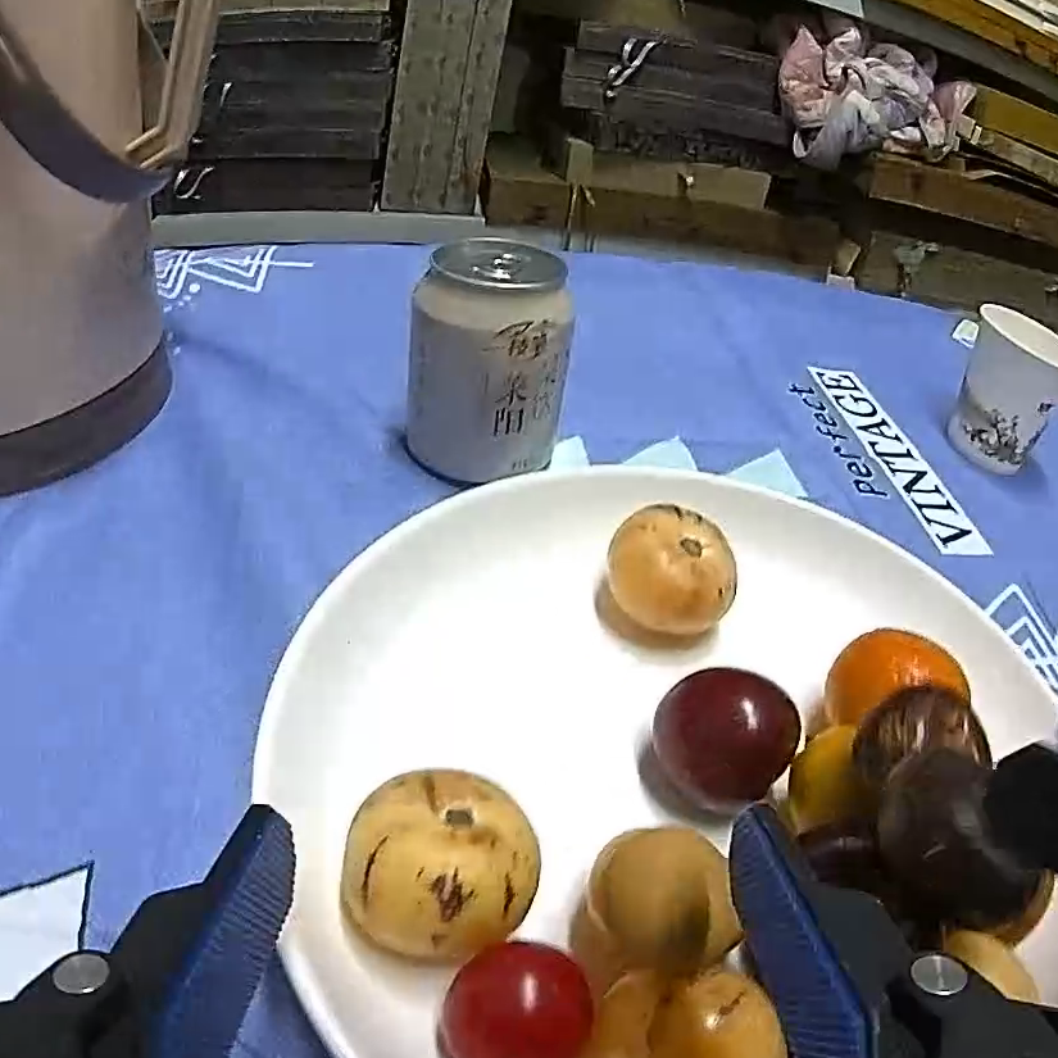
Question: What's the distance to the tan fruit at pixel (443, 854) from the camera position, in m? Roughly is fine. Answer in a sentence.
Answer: The camera sees the tan fruit at pixel (443, 854) at a depth of 0.15 m.

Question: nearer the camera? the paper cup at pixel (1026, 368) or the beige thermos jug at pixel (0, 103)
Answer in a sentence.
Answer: Out of the paper cup at pixel (1026, 368) and the beige thermos jug at pixel (0, 103), closest to the camera is the beige thermos jug.

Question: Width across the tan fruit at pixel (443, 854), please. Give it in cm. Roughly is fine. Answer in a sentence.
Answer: A grasp on the tan fruit at pixel (443, 854) requires a jaw opening of about 4 cm.

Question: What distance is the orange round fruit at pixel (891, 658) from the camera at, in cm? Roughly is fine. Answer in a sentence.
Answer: The camera is separated from the orange round fruit at pixel (891, 658) by 21 cm.

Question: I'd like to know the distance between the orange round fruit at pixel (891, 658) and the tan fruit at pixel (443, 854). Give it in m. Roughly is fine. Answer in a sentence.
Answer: A string stretched from the orange round fruit at pixel (891, 658) to the tan fruit at pixel (443, 854) would measure 0.14 m.

